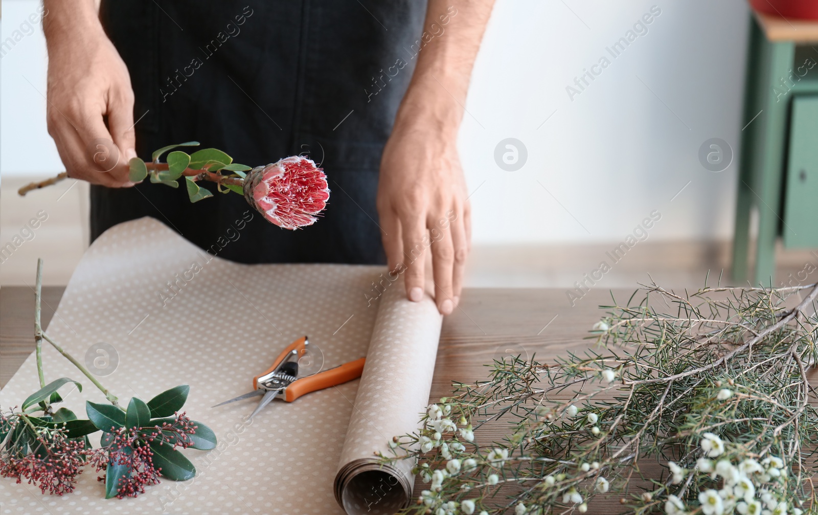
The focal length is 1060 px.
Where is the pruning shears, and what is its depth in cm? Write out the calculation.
Location: (290, 379)
Edge pixels: (214, 407), (365, 359)
Size in pixels = √((365 - 214)² + (407 - 359)²) = 158 px
Actual size ≈ 18.6 cm
Depth = focal length · actual size / size in pixels = 1060 · 18.6 / 158 = 124.8 cm
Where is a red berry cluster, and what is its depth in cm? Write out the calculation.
Location: (141, 453)
Edge pixels: (98, 479), (190, 420)
Size in pixels = √((190 - 98)² + (479 - 420)²) = 109 px
Actual size ≈ 11.0 cm
Depth = focal length · actual size / size in pixels = 1060 · 11.0 / 109 = 107.0 cm
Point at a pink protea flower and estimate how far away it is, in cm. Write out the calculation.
Location: (288, 192)
Edge pixels: (244, 186), (329, 196)
Size in pixels = √((329 - 244)² + (196 - 186)²) = 86 px
Actual size ≈ 8.7 cm
Depth = focal length · actual size / size in pixels = 1060 · 8.7 / 86 = 107.2 cm
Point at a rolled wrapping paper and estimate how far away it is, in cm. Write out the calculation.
Location: (388, 404)
Edge pixels: (362, 513), (402, 281)
Size in pixels = √((402 - 362)² + (513 - 281)²) = 235 px
Actual size ≈ 25.4 cm
Depth = focal length · actual size / size in pixels = 1060 · 25.4 / 235 = 114.6 cm
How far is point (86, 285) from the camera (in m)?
1.479
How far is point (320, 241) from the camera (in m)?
1.764
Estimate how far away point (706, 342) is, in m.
1.064
